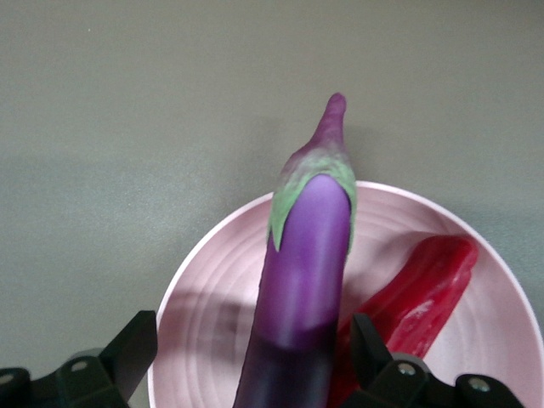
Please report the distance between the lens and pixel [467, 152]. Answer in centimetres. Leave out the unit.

19.3

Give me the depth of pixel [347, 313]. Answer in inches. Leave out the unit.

7.3

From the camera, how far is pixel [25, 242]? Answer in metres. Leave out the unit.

0.202

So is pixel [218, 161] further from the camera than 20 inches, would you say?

no

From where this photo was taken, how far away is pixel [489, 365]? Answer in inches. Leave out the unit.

6.6

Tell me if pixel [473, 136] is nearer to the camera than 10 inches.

yes

